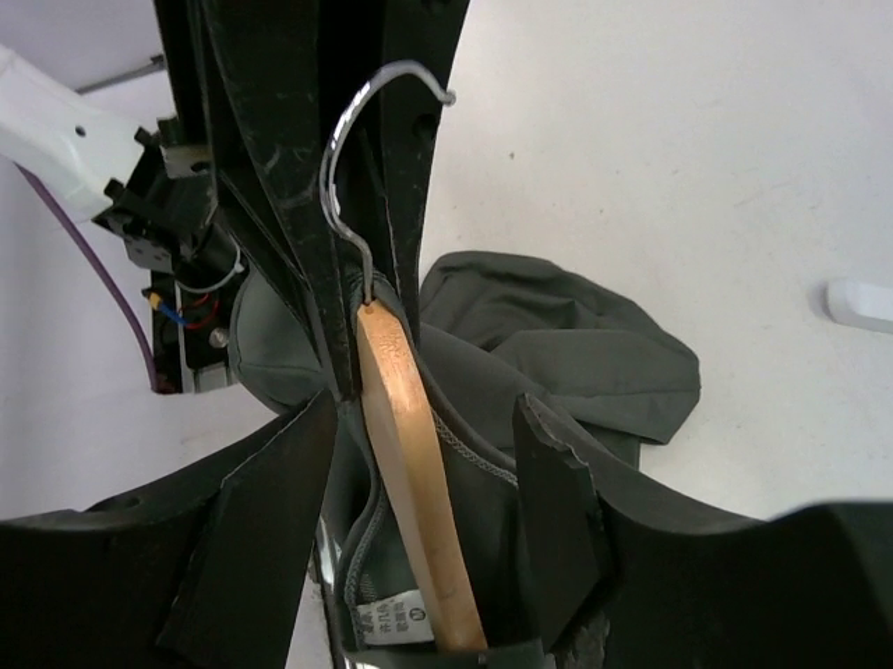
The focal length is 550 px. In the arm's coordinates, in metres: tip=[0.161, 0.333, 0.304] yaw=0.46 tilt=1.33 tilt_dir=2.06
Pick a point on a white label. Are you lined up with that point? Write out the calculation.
White label: at (395, 620)
Going straight down, the gripper lands at: (425, 406)
Error right in the image: about -0.023 m
Error up in the image: about -0.056 m
Image right, in the arm's axes = (cos(yaw), sin(yaw)) = (cos(0.46), sin(0.46)) = (0.896, 0.444)
Image up, in the arm's axes = (-sin(yaw), cos(yaw)) = (-0.444, 0.896)
Move = error right * image right + error up * image up = -0.023 * (0.896, 0.444) + (-0.056) * (-0.444, 0.896) = (0.004, -0.060) m
Goal = tip + move = (0.161, 0.333) + (0.004, -0.060) = (0.165, 0.273) m
Distance to move = sqrt(0.004^2 + (-0.060)^2) = 0.060 m
Lined up (within 0.02 m)? 0.060 >= 0.02, so no
